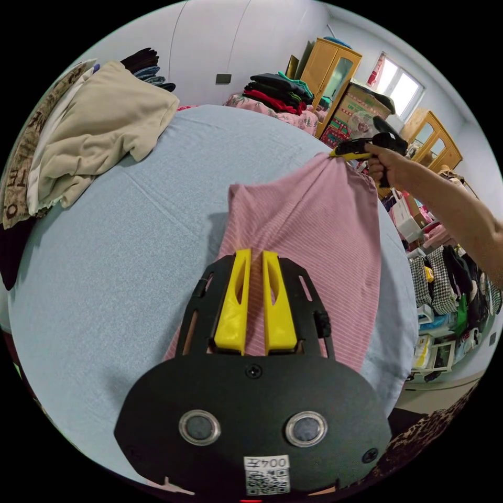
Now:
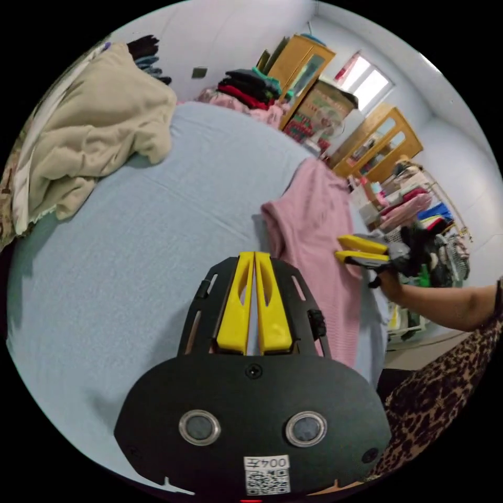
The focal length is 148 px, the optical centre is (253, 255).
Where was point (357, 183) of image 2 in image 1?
[399, 195]
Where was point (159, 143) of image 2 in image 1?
[139, 143]
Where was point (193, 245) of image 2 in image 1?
[133, 236]
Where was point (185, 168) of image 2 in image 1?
[162, 164]
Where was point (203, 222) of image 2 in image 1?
[151, 214]
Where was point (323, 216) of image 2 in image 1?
[324, 214]
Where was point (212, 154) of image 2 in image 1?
[196, 148]
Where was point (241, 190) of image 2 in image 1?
[209, 181]
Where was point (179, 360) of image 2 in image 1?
on the gripper
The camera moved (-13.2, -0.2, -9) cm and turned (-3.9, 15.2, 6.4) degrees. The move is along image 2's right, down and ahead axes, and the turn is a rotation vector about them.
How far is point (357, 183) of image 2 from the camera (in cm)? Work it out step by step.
Same point in image 1: (399, 195)
Lens distortion: too large to triangulate
Depth ≈ 216.6 cm
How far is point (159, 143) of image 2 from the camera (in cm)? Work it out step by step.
Same point in image 1: (139, 143)
Lens distortion: too large to triangulate
Depth ≈ 20.8 cm
